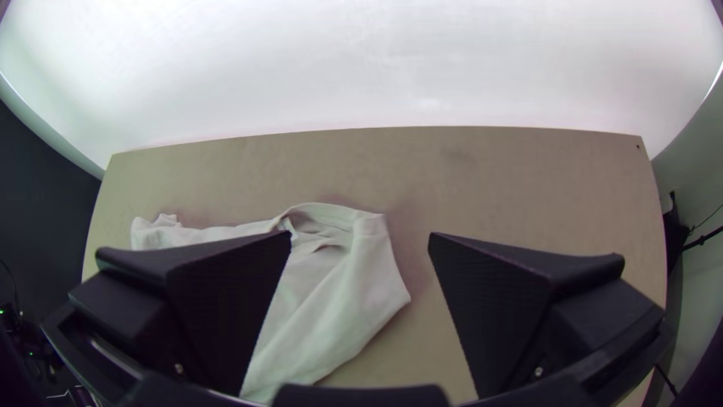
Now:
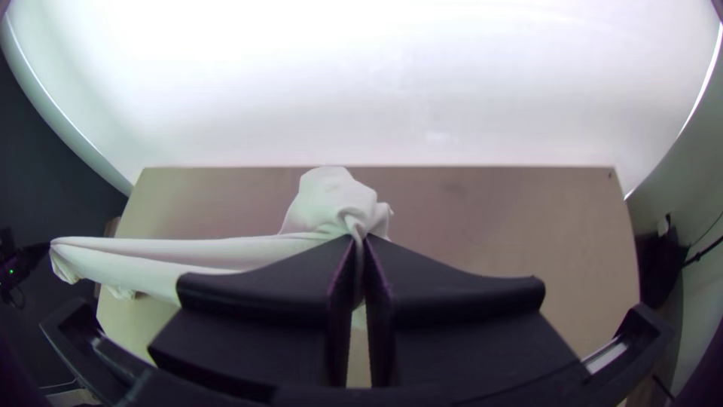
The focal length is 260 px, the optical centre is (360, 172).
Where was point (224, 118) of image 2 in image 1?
[178, 84]
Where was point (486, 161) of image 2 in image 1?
[505, 122]
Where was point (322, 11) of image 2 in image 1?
out of view
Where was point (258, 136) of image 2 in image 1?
[218, 100]
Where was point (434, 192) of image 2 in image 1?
[442, 161]
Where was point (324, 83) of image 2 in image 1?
[289, 21]
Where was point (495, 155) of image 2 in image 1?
[515, 114]
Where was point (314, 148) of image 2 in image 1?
[285, 109]
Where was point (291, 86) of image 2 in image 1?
[248, 30]
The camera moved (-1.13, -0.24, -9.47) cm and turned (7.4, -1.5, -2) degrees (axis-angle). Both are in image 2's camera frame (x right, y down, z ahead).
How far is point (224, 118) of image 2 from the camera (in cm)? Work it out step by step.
Match in image 1: (178, 84)
Lens distortion: too large to triangulate
Depth: about 41.1 cm
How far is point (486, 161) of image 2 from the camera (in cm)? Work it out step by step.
Match in image 1: (505, 122)
Lens distortion: too large to triangulate
Depth: about 37.5 cm
